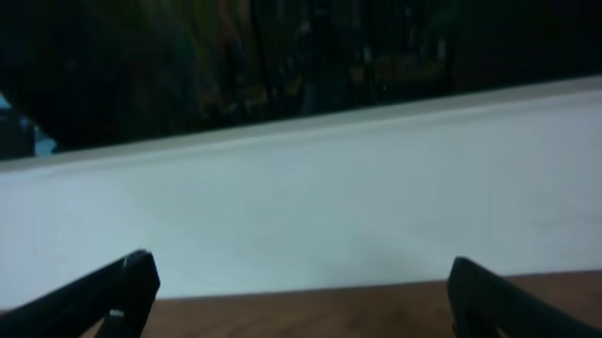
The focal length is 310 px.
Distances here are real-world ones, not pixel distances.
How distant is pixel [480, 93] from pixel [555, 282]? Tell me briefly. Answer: Roughly 415 millimetres in a straight line.
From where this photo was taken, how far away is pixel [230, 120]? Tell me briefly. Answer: The camera is 541 millimetres from pixel [230, 120].
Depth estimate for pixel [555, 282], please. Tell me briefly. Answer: Somewhere near 590 millimetres.
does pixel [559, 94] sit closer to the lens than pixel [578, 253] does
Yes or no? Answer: Yes.
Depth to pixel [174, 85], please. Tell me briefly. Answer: Maybe 517 millimetres.
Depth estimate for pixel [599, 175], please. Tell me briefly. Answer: Roughly 510 millimetres from the viewpoint.
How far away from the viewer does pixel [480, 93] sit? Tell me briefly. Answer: Estimated at 489 millimetres.
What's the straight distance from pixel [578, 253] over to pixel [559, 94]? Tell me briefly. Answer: Estimated: 338 millimetres.
